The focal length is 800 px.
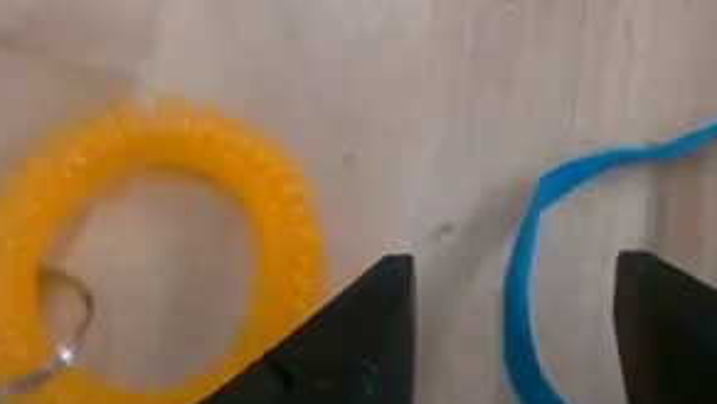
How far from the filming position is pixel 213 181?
12.9 centimetres

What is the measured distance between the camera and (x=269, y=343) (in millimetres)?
116

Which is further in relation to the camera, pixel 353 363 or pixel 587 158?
pixel 587 158

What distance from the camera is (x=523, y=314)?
0.415 feet

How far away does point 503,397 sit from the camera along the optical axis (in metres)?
0.122

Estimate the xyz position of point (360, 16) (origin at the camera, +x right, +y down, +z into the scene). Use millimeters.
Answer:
(1, -34, 145)

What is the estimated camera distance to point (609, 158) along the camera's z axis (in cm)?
13.7

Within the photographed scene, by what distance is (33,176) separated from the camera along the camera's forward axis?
0.121 metres

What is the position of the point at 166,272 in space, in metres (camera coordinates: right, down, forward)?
(-0.028, 0.010, 0.124)

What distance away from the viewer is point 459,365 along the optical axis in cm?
12.3

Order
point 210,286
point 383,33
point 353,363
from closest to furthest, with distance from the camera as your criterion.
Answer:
1. point 353,363
2. point 210,286
3. point 383,33

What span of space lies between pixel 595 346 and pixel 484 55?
0.181 feet

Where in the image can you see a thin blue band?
(518, 301)

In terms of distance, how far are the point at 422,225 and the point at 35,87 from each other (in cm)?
6.6

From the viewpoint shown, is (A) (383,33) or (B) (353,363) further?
(A) (383,33)

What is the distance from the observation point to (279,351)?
7.8cm

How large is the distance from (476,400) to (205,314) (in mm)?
42

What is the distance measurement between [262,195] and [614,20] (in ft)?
0.252

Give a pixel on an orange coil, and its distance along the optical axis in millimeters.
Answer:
[136, 272], 123 millimeters
